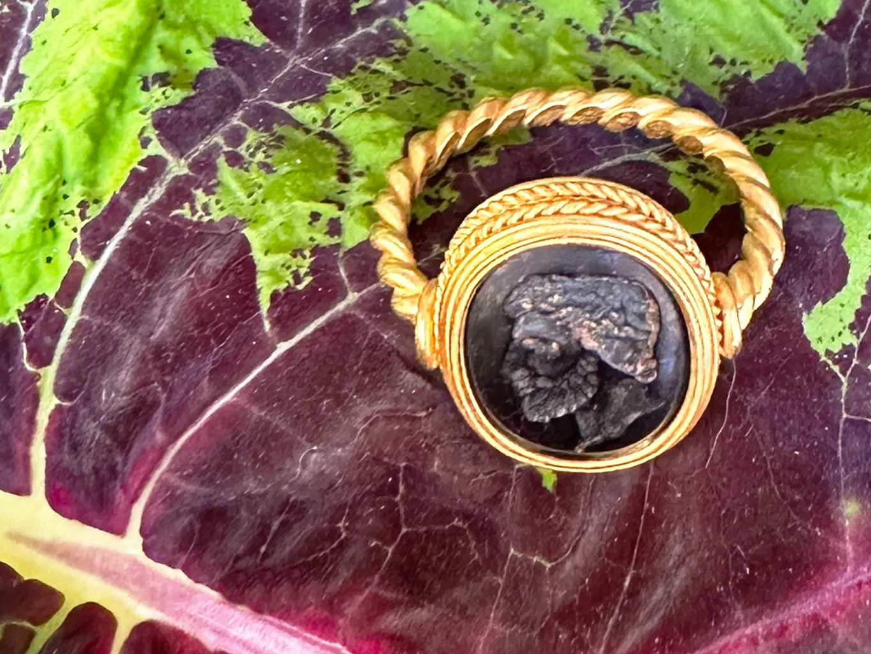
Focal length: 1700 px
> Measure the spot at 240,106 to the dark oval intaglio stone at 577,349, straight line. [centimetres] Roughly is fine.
3 cm
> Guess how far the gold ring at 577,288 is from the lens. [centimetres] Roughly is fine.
10 cm
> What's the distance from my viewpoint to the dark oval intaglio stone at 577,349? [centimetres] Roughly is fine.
10 cm
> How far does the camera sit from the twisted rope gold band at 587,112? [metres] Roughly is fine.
0.10 m
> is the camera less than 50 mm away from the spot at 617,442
no
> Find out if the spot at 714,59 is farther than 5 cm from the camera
yes
